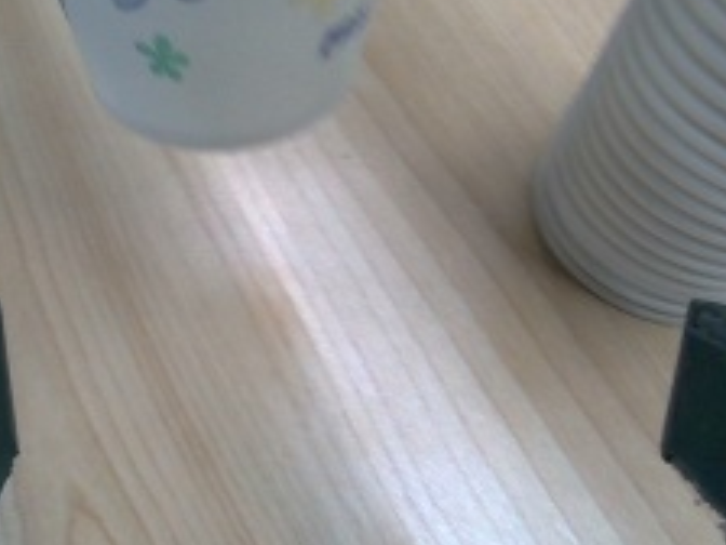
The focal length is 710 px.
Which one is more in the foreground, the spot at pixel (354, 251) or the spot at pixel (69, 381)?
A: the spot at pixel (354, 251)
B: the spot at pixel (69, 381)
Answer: B
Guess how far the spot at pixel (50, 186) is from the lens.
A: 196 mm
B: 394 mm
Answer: A
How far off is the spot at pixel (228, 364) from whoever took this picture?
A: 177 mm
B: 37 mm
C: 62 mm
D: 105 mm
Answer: A
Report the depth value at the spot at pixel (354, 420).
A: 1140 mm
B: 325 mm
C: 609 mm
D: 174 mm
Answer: D
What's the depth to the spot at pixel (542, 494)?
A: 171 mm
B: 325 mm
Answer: A
